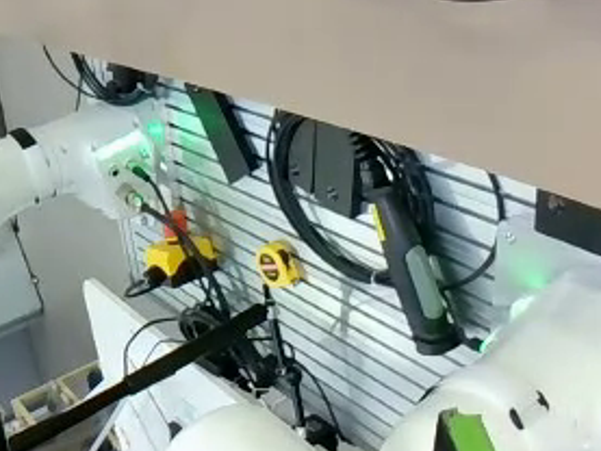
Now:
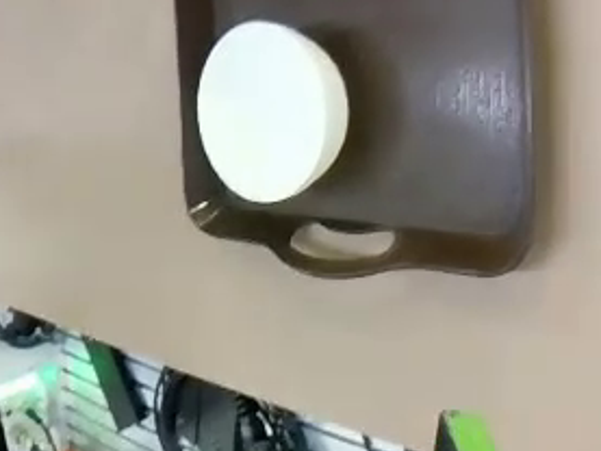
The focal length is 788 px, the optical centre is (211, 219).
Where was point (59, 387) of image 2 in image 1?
[166, 142]
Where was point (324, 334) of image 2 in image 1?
[456, 66]
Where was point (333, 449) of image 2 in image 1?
[458, 195]
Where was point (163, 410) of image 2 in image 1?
[276, 159]
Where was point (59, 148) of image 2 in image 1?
out of view
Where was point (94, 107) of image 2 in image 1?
out of view
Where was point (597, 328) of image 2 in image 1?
out of view
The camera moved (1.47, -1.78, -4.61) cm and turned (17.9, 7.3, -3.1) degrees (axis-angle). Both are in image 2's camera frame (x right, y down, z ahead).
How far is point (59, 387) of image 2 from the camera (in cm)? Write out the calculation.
Same point in image 1: (166, 142)
Lens distortion: small
Corrected for the turn = (166, 142) rotated by (-17.9, -7.3, 3.1) degrees = (59, 387)
Parallax in x = 59 − 59 = 0 px, too small to triangulate
Depth by eye ≈ 115.8 cm
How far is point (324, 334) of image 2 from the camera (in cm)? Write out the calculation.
Same point in image 1: (456, 66)
Lens distortion: too large to triangulate
Depth by eye ≈ 54.7 cm
